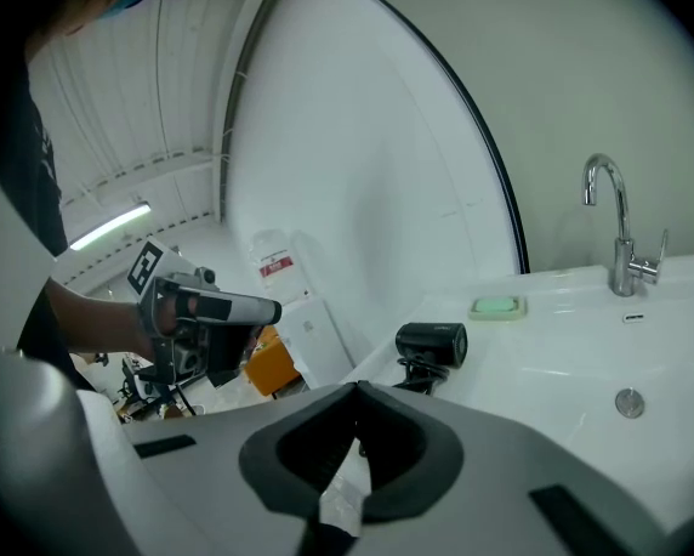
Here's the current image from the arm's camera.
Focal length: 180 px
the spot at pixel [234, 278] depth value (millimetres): 3123
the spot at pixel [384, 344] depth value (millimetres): 381
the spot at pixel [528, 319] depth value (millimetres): 260
